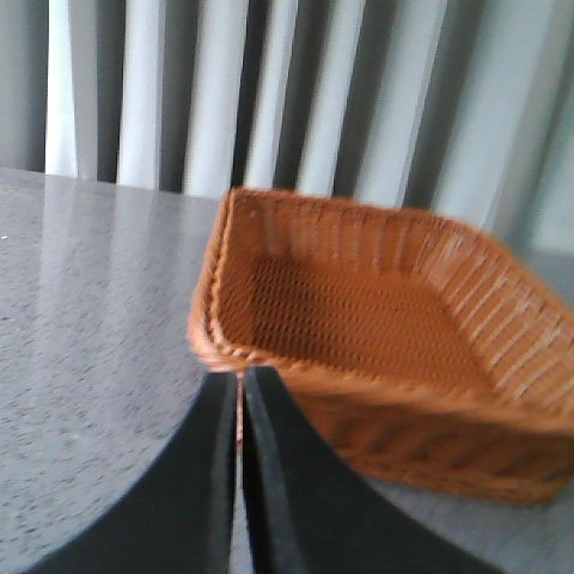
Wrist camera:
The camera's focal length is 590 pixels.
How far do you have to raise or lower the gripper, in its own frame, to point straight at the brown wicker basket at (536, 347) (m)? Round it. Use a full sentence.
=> The up/down move of the end effector in its own frame that lines it up with the brown wicker basket at (536, 347) is 0.11 metres down.
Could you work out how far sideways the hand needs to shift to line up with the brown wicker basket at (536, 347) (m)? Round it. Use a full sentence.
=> In the left-right direction, the brown wicker basket at (536, 347) is displaced from the claw by 0.19 metres right.
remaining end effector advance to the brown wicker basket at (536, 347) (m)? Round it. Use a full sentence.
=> Along the gripper's pointing direction, the brown wicker basket at (536, 347) lies ahead of the fingertips by 0.24 metres.
